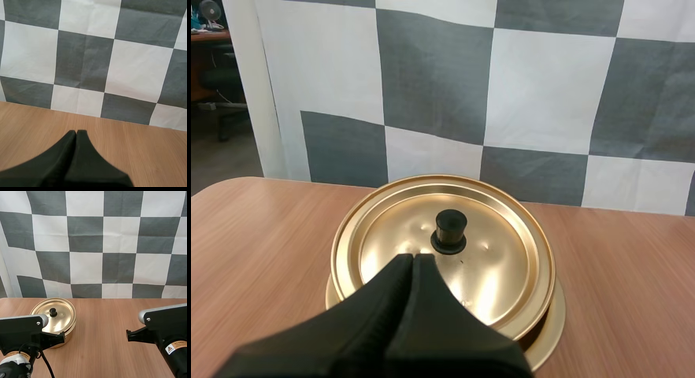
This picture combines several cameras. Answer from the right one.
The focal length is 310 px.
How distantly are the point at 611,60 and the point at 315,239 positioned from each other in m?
0.440

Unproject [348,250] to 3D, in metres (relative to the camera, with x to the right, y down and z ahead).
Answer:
(-0.073, 0.045, 0.225)

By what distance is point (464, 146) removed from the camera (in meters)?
0.448

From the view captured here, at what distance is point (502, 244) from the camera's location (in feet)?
0.809

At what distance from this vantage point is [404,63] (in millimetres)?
422

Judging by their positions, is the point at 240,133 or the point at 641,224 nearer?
the point at 641,224

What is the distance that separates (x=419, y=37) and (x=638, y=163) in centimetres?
35.9

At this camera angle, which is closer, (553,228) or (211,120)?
(553,228)

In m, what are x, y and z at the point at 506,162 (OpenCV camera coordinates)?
(0.085, -0.038, 0.449)

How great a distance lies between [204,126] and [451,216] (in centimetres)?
341.2

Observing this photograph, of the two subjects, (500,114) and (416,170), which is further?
(416,170)

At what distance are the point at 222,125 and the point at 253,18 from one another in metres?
2.785

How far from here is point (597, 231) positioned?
1.325 feet

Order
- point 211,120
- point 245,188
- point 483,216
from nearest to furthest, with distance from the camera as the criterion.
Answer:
point 483,216 < point 245,188 < point 211,120

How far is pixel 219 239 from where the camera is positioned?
0.343 m

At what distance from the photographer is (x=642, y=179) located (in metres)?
0.450

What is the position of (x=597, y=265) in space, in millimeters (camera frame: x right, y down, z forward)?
(169, 87, 346)

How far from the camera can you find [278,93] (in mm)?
505

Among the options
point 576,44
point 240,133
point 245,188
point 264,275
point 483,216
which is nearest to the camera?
point 483,216

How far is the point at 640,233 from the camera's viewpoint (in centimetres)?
40.5

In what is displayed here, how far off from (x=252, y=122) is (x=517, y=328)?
51.4 centimetres

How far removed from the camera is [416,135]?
46.5 centimetres

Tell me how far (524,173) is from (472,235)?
0.763 ft
